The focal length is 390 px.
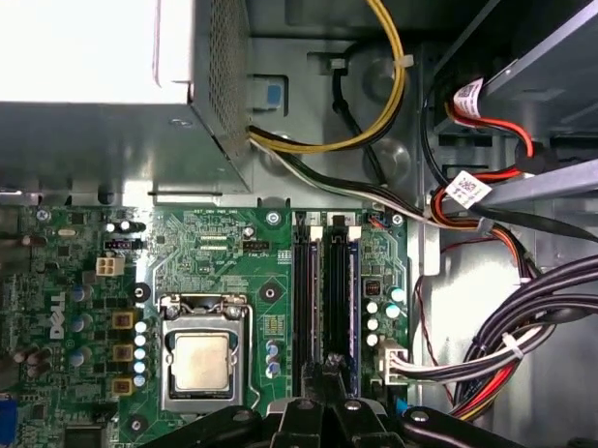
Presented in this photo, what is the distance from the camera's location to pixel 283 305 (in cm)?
22.2

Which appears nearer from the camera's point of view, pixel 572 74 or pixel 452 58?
pixel 572 74

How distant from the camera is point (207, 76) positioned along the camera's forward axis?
0.329ft

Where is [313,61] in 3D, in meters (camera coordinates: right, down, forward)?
(0.009, -0.102, 0.242)

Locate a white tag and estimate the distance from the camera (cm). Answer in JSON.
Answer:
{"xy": [465, 190], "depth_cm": 15.6}

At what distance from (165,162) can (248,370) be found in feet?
0.43

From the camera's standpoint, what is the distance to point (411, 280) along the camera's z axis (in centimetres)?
23.4

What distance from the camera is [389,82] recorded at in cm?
24.5

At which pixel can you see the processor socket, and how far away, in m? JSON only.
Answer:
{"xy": [203, 363], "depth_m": 0.212}

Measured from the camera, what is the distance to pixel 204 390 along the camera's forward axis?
0.697ft

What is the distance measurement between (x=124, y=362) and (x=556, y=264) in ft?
0.76

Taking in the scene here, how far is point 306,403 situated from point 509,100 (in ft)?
0.53

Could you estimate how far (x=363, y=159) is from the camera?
24.0cm

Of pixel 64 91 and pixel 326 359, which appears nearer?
pixel 64 91

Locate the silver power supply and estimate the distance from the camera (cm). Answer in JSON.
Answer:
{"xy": [97, 78], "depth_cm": 8.3}

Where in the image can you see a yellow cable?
(398, 88)

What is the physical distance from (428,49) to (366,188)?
9.9cm

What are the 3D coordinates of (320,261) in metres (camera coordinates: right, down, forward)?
(0.012, 0.022, 0.219)

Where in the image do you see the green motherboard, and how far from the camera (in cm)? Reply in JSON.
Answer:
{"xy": [232, 272], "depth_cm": 22.2}

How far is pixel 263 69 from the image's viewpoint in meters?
0.24

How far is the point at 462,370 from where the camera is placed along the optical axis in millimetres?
175

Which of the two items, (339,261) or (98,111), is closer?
(98,111)
